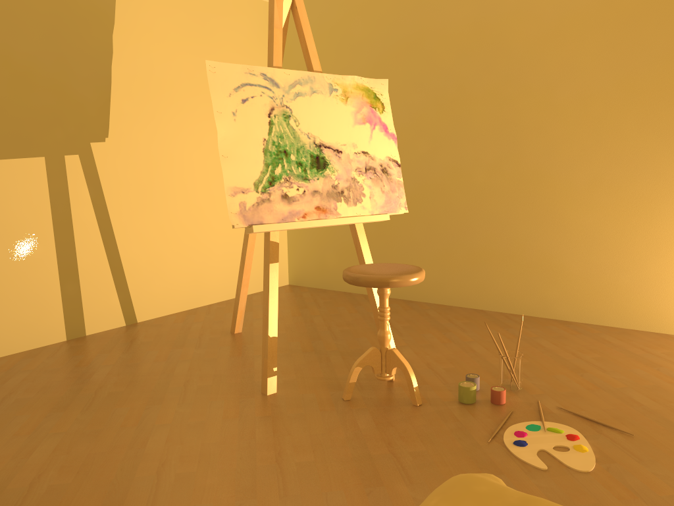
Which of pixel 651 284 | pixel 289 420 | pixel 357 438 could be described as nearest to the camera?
pixel 357 438

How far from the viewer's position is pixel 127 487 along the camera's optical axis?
182 cm

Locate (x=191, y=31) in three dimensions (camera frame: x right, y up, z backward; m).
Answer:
(-1.01, 1.54, -4.05)

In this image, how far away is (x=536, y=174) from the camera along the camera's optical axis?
12.1ft

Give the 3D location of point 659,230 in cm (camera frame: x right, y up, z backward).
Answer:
(182, 13, -330)

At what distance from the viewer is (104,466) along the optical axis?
196 centimetres

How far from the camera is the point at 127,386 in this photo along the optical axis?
269 cm

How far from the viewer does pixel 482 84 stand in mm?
3809

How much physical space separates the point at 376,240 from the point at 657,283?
1916mm

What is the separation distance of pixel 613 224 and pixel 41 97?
3.36m

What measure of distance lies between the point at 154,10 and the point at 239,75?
1.65m

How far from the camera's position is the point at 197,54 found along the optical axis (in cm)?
411

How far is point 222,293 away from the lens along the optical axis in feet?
14.6

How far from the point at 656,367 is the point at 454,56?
229 centimetres

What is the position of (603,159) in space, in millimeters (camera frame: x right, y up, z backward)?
(1569, 547, -3431)

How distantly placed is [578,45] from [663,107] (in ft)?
1.99

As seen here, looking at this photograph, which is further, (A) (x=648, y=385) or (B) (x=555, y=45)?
(B) (x=555, y=45)

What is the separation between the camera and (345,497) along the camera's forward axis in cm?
174

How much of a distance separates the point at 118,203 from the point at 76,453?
6.48 ft

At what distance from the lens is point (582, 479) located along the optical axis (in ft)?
5.95

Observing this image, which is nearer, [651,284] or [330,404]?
[330,404]

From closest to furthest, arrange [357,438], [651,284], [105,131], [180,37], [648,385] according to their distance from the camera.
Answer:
1. [357,438]
2. [648,385]
3. [651,284]
4. [105,131]
5. [180,37]

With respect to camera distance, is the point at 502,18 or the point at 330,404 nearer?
the point at 330,404
